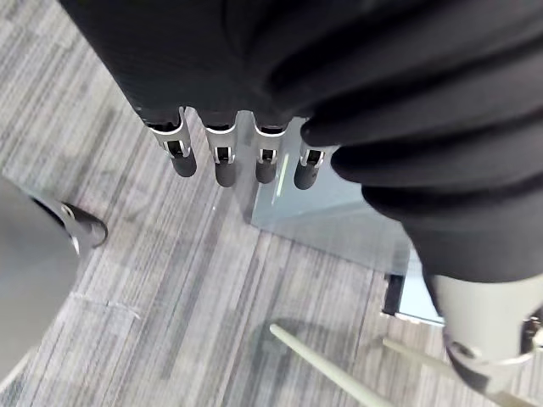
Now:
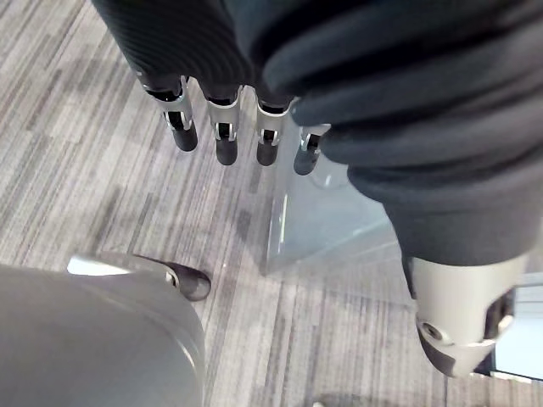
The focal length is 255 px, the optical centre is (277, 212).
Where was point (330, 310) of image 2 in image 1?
[294, 257]
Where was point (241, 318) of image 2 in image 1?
[223, 255]
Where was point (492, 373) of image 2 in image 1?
[396, 314]
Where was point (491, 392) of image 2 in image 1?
[391, 327]
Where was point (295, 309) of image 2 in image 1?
[268, 253]
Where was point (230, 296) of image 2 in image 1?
[216, 235]
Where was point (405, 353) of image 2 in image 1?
[341, 294]
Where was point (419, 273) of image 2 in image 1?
on the gripper
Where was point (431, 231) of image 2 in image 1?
on the gripper
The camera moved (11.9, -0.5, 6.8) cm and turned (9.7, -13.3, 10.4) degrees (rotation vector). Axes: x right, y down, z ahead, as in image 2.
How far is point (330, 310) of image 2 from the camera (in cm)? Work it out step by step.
Match in image 1: (294, 257)
Lens distortion: small
Corrected for the turn = (294, 257) rotated by (-9.7, 13.3, -10.4) degrees = (371, 297)
Disparity in x = 371 - 330 = 41 px
Pixels from centre = 371 - 277 = 94 px
Depth = (focal length * move right - pixels from centre * move ahead) / disparity = (255 * 11.9 - 94 * 6.8) / 41 = (3034.5 - 639.2) / 41 = 2395.3 / 41 = 58.4 cm
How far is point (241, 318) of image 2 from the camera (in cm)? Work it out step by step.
Match in image 1: (223, 255)
Lens distortion: small
Corrected for the turn = (223, 255) rotated by (-9.7, 13.3, -10.4) degrees = (295, 304)
Disparity in x = 295 - 241 = 54 px
Pixels from centre = 295 - 277 = 18 px
Depth = (focal length * move right - pixels from centre * move ahead) / disparity = (255 * 11.9 - 18 * 6.8) / 54 = (3034.5 - 122.4) / 54 = 2912.1 / 54 = 53.9 cm
